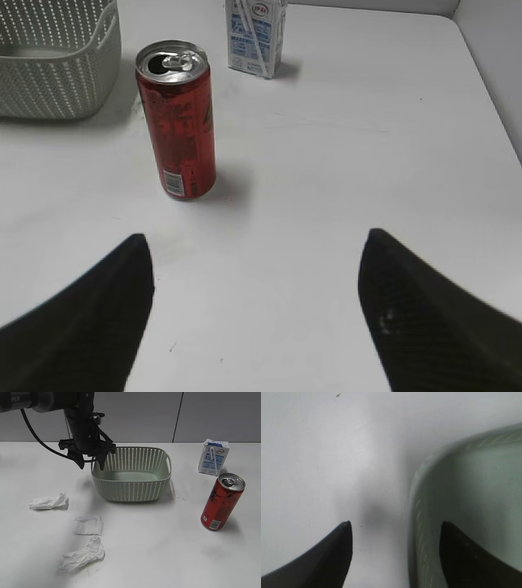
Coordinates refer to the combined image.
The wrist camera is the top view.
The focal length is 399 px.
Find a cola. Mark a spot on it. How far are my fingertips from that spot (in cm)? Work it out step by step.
Where the fingertips would meet: at (258, 265), depth ≈ 12.1 cm
Cola: at (177, 121), depth ≈ 30.4 cm
Ahead = object depth - fingertip depth = 30.4 - 12.1 = 18.3 cm
Right of the fingertips ≈ -6.4 cm
Down from the fingertips ≈ -7.1 cm
Straight-line distance = √(ahead² + right² + down²) = √(18.3² + (-6.4)² + (-7.1)²) = 20.6 cm
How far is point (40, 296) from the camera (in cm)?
32.0
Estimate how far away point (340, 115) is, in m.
0.470
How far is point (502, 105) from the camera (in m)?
0.493
